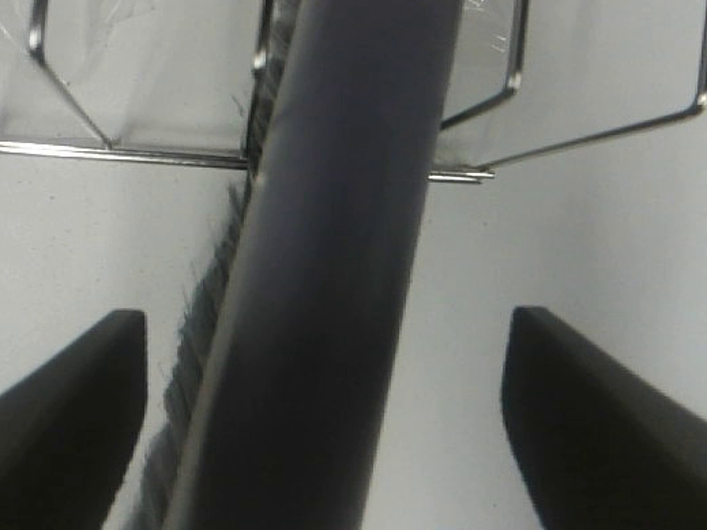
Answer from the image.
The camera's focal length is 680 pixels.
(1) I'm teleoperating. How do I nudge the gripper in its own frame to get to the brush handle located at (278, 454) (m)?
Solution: Left 0.008 m, down 0.003 m, back 0.020 m.
